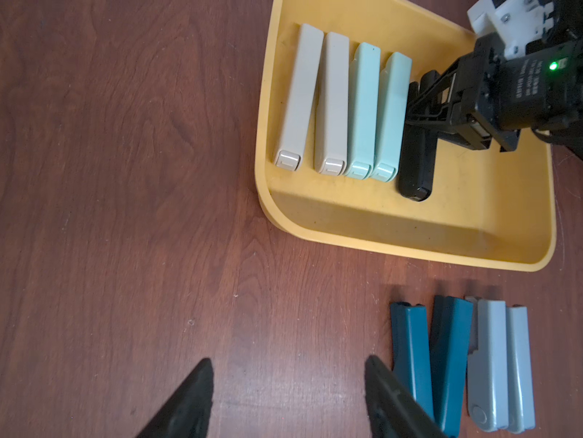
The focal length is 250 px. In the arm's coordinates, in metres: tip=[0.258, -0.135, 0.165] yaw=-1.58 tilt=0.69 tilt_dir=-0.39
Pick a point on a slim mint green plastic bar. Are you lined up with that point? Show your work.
Slim mint green plastic bar: pixel (395, 75)
Where the gripper would land if lowered straight down: (246, 302)
Offset right in the image: about 0.159 m
Offset up in the image: about 0.235 m
Image right, in the arm's axes = (cos(yaw), sin(yaw)) = (cos(-1.58), sin(-1.58)) = (-0.009, -1.000)
Image up, in the arm's axes = (-sin(yaw), cos(yaw)) = (1.000, -0.009)
Move = offset right * image right + offset up * image up = 0.159 * (-0.009, -1.000) + 0.235 * (1.000, -0.009) = (0.234, -0.161) m
Target = tip + move = (0.258, -0.135) + (0.234, -0.161) = (0.492, -0.296) m
Distance to move = sqrt(0.234^2 + (-0.161)^2) = 0.284 m
Lined up (within 0.02 m)? 0.284 >= 0.02, so no
